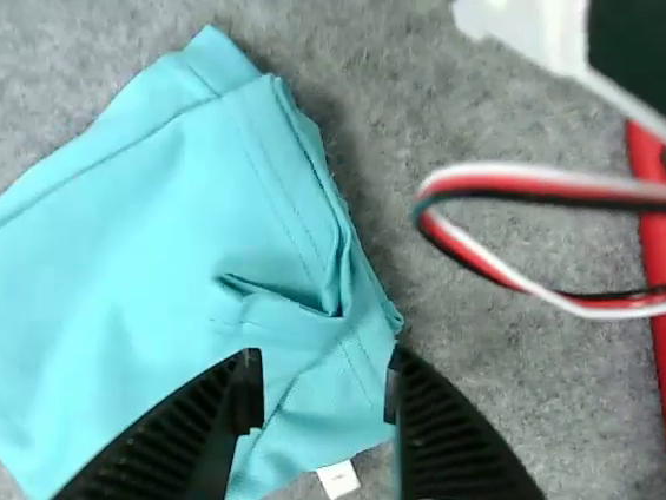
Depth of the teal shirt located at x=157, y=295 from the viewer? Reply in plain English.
0.210m, roughly.
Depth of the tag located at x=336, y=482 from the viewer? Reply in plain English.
0.220m, roughly.
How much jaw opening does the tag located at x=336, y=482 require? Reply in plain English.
I'd estimate 0.015m.
